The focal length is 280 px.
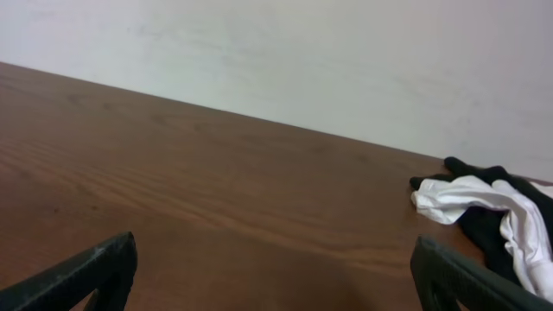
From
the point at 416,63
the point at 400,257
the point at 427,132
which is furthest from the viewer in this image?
the point at 427,132

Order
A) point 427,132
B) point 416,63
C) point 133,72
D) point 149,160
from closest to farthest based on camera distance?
point 149,160, point 416,63, point 427,132, point 133,72

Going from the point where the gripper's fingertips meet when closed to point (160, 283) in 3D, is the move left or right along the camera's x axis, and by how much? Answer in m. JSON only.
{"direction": "left", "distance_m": 0.106}

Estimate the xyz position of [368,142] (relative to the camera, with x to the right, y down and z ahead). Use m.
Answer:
(0.203, -0.026, 0.603)

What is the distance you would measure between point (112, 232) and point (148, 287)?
85 millimetres

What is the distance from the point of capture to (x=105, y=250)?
0.079 metres

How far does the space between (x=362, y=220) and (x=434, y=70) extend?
0.331 metres

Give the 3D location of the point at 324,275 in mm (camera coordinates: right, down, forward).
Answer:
(53, 128, 296)

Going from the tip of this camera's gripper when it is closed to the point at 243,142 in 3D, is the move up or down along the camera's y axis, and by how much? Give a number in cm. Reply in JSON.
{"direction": "up", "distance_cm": 5.8}

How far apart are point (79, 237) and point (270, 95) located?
42.5 cm

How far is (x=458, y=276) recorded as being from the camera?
73 mm

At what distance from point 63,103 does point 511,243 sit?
2.523 feet

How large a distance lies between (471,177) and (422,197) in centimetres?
8.1

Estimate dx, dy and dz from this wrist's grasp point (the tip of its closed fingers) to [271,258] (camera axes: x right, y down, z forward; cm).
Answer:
(-0.2, 7.9, 20.9)

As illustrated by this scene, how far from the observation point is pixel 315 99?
23.04 inches

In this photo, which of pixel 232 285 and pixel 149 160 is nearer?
pixel 232 285

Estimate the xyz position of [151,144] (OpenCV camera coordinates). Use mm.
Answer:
(-205, -16, 469)

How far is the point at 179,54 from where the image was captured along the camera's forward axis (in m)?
0.602

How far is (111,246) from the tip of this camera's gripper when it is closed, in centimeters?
5.0

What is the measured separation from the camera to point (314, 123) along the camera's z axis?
0.609m

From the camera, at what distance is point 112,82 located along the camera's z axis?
66.7cm

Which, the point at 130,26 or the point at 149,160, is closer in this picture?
the point at 149,160

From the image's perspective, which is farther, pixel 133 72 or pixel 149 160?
pixel 133 72

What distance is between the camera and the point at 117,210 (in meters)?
0.332

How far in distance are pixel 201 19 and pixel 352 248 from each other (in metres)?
0.505

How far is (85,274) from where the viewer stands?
7.0 cm

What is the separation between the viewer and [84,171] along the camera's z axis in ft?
1.259
